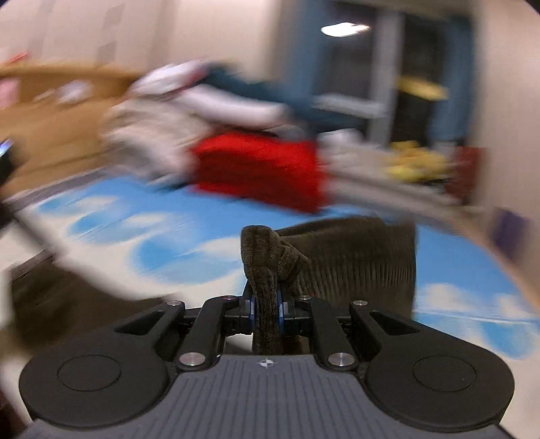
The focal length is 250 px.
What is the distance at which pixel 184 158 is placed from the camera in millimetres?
1099

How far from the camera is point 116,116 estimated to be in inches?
44.60

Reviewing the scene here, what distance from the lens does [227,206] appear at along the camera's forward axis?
1008 millimetres

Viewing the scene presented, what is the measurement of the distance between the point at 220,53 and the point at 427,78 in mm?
1850

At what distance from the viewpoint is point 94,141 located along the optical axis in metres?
1.105

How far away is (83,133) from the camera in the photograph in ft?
3.348

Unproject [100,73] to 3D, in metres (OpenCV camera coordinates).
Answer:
(-0.964, -0.886, 1.029)

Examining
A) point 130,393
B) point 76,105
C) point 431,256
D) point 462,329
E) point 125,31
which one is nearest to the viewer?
point 130,393

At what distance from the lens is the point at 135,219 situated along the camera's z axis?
78.7 centimetres

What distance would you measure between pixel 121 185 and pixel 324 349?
1293 millimetres

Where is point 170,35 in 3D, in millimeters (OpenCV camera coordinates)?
(-750, -1482, 1446)

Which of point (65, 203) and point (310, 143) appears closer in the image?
point (65, 203)

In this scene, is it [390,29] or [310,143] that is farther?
[390,29]

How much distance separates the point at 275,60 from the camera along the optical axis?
1530mm

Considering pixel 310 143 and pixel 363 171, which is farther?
pixel 363 171

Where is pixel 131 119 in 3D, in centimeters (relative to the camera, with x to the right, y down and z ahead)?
(-72.1, -57.1, 112.3)

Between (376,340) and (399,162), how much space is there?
5.202 feet

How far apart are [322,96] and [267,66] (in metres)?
0.795

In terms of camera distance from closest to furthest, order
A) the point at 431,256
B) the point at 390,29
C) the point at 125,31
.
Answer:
1. the point at 431,256
2. the point at 125,31
3. the point at 390,29

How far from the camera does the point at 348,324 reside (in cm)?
8.3

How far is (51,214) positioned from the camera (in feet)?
2.292

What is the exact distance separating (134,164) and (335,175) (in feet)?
3.666

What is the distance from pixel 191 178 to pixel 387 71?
2.022m
